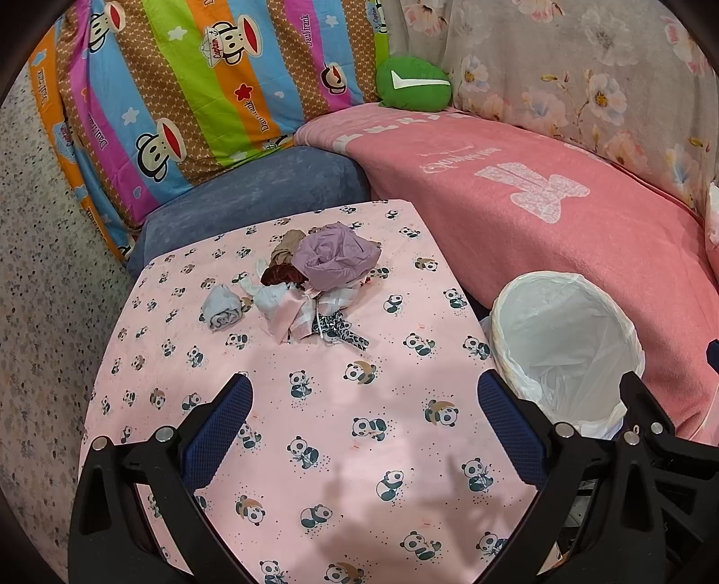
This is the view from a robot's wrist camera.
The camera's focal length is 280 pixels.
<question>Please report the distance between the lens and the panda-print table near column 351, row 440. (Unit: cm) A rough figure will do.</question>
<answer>about 25 cm</answer>
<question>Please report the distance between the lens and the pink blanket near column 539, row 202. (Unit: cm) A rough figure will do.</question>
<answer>about 43 cm</answer>
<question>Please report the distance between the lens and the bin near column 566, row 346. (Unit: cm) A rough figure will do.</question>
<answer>about 40 cm</answer>
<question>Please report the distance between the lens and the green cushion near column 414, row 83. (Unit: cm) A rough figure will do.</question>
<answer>about 95 cm</answer>
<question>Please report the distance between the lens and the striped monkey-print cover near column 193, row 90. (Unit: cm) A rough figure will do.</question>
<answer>about 58 cm</answer>
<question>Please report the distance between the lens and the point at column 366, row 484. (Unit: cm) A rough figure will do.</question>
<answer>about 22 cm</answer>
